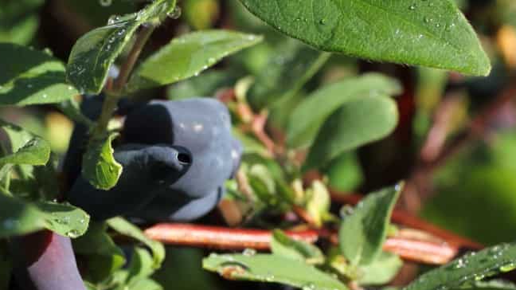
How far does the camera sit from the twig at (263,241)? about 243mm
